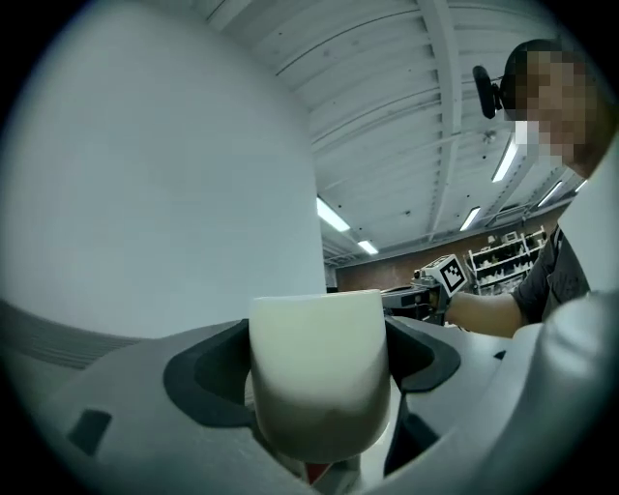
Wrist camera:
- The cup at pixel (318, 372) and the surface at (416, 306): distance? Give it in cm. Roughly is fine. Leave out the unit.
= 28
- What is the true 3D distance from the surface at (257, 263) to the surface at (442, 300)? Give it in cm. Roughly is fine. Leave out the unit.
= 41
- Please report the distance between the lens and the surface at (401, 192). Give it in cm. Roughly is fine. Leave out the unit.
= 226
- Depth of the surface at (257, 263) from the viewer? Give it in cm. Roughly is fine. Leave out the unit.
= 34
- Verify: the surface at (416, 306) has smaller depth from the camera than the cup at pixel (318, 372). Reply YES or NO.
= NO
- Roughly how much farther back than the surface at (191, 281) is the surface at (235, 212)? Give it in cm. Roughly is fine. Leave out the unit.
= 11
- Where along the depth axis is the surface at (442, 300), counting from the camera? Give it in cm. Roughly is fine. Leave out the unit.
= 22
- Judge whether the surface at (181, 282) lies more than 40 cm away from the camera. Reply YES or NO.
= NO
